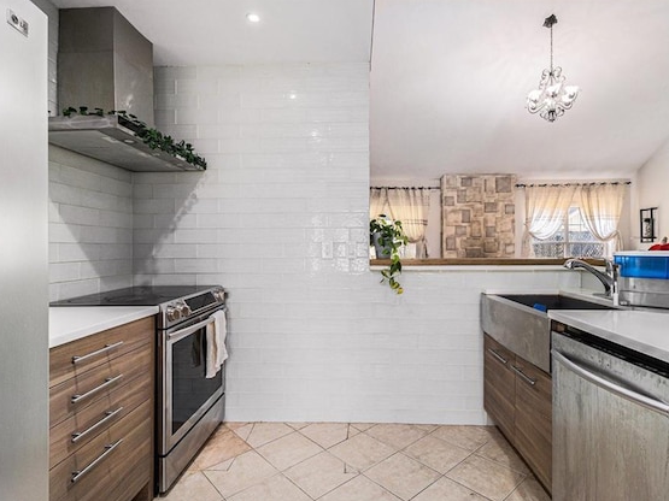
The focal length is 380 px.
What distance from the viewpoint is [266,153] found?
102 inches

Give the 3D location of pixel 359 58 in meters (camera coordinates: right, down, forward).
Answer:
(0.17, -1.28, 2.52)

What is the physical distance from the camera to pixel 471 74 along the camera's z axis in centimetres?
488

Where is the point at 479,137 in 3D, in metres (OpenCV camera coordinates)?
(2.45, -1.90, 6.32)

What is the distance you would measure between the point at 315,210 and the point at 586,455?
1.90 m

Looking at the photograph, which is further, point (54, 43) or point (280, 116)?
point (280, 116)

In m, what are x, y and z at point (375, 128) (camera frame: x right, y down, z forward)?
(0.66, -1.96, 6.03)

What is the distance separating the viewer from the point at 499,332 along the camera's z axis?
2.14 metres

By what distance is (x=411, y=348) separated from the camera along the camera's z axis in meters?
2.54

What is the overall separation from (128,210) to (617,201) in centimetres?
874

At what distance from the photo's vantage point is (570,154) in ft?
22.5

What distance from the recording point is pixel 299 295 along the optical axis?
258cm

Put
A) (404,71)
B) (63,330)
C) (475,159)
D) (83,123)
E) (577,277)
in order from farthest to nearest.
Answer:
(475,159), (404,71), (577,277), (83,123), (63,330)

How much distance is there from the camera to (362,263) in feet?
8.39

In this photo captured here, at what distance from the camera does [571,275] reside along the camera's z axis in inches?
97.5

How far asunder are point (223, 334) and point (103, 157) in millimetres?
1262

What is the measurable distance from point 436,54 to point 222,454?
464 centimetres

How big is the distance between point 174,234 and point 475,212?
247 inches

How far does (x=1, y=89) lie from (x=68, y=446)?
1.07 meters

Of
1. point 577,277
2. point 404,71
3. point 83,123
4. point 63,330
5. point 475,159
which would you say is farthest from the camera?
point 475,159

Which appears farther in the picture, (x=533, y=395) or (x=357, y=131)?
(x=357, y=131)

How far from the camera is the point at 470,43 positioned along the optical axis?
4324 mm
